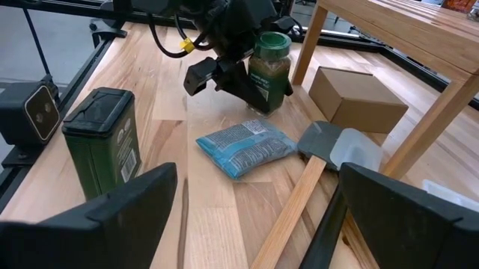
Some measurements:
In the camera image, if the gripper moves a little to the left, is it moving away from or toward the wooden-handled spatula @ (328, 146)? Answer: away from
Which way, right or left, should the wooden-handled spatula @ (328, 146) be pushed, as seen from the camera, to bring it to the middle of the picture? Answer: left
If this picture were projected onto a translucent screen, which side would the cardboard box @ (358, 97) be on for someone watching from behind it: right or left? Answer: left
